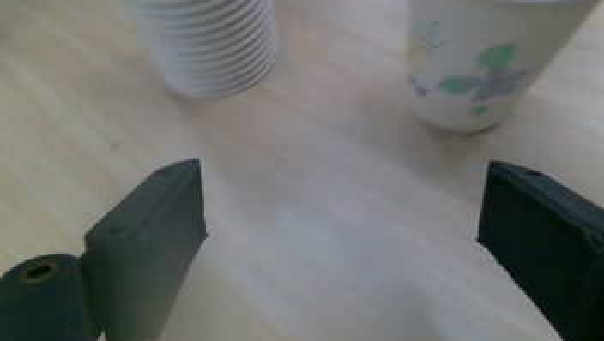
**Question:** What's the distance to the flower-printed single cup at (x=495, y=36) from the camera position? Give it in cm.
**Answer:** 12

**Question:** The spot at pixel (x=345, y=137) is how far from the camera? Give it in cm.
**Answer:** 19

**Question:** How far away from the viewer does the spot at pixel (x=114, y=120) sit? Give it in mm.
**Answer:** 208

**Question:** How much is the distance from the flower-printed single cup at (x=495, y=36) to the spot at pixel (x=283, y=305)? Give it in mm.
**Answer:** 125

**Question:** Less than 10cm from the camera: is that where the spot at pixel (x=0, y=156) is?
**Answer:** no

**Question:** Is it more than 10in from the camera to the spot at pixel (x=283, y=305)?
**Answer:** no

